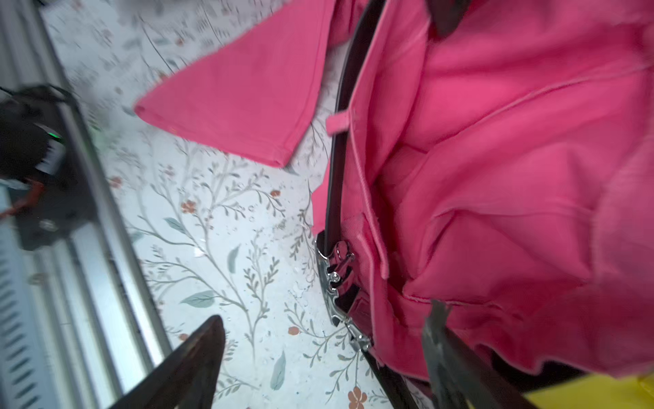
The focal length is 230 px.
Prompt: Which way must the pink cloth at <498, 213> move to reach the buckle at <332, 273>, left or right?
Response: Left.

Prompt: Up or down: which image direction moves the gripper away from the pink cloth at <498, 213>?
Response: Down.

Prompt: Will moving the gripper forward by 3 cm overshoot the pink cloth at <498, 213> at the fingertips?
Response: No.

